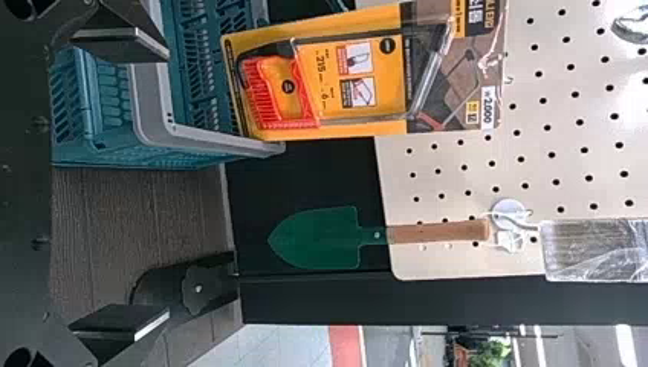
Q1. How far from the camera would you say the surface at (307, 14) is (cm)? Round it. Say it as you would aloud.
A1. forty-eight centimetres

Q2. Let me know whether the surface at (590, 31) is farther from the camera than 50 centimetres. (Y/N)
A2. N

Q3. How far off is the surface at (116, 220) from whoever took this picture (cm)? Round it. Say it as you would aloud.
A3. thirty-eight centimetres

